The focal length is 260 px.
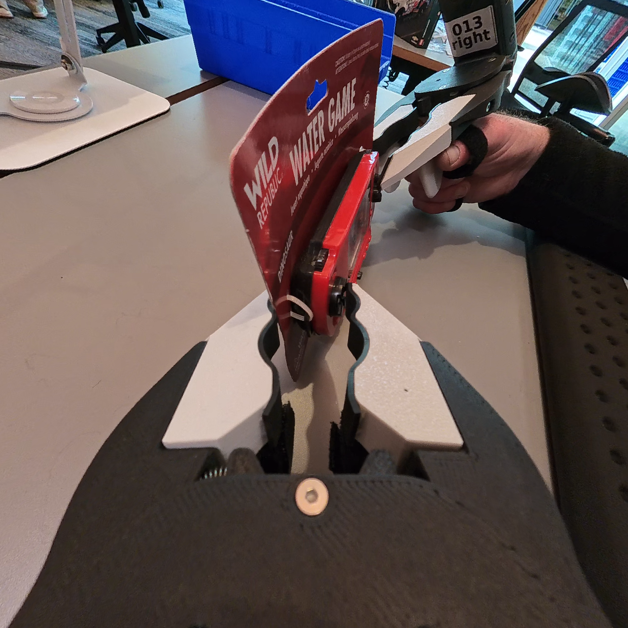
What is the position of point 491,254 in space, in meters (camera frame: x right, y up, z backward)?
(0.204, 0.068, -0.303)

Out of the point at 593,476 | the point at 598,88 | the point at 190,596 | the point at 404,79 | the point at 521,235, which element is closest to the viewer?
the point at 190,596

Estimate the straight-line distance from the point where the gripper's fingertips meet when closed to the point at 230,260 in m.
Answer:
0.11

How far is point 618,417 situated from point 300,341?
235mm

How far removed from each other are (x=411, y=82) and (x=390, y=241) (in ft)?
5.22

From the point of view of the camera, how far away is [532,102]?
1.71 meters

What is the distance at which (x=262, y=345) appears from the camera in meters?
0.09

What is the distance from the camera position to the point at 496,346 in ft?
0.76

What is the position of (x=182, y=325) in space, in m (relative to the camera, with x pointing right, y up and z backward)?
(-0.095, -0.008, -0.191)

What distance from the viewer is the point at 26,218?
8.63 inches

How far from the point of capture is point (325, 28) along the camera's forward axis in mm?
345

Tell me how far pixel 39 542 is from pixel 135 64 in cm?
59.9

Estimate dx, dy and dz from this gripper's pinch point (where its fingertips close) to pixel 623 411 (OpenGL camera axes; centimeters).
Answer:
(22.4, -8.6, -3.9)

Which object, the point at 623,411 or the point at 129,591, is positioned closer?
the point at 129,591

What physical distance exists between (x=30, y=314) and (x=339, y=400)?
21.6 cm

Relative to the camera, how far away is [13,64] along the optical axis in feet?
6.08

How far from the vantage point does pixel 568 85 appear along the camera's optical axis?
434 millimetres

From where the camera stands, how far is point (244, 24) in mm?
374

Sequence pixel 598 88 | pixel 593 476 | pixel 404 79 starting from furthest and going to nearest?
pixel 404 79
pixel 598 88
pixel 593 476

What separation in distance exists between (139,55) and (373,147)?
48.9cm

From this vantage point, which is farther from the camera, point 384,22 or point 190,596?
point 384,22

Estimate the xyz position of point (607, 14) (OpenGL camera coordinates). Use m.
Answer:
(1.650, 1.683, -1.481)

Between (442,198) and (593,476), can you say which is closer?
(593,476)

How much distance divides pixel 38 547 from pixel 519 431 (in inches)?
11.23

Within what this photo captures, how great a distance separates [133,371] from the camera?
6.65 inches

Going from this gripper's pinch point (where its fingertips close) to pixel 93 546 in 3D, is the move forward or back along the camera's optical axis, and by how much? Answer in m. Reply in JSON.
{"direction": "back", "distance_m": 0.105}

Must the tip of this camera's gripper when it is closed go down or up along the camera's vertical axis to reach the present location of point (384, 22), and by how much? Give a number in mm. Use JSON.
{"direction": "up", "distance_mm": 495}
